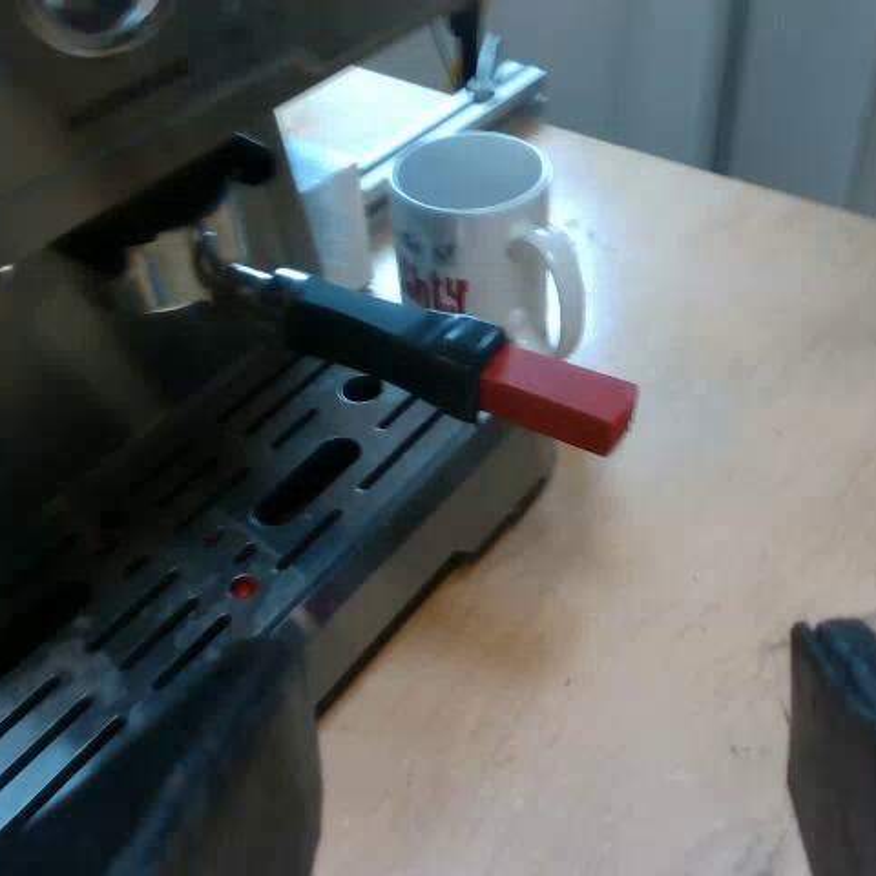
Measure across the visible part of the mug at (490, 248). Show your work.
Actual size ≈ 8.9 cm
Opposite edges: (399, 261), (569, 237)
Size in the image = √((569 - 399)² + (261 - 237)²) = 172 px
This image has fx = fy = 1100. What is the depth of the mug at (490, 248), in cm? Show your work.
Depth = focal length × actual size / size in the image = 1100 × 8.9 / 172 = 56.9 cm
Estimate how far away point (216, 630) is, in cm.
39.2
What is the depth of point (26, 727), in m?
0.364
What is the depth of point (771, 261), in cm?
65.5
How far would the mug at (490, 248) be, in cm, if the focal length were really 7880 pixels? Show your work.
Depth = focal length × actual size / size in the image = 7880 × 8.9 / 172 = 407.7 cm
